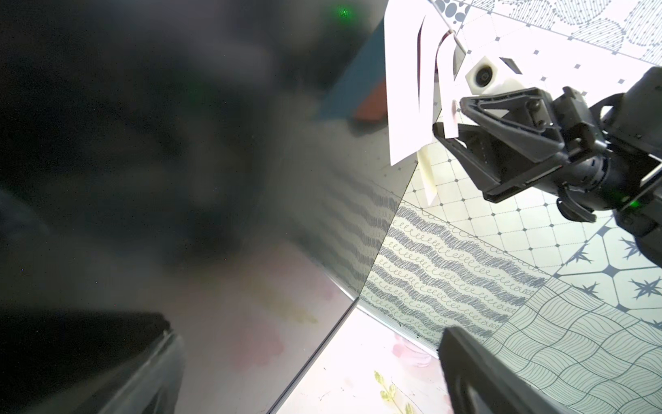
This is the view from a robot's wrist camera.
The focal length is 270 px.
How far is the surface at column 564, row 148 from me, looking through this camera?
225 mm
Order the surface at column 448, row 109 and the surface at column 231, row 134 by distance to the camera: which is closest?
The surface at column 231, row 134
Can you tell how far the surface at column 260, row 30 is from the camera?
65 mm
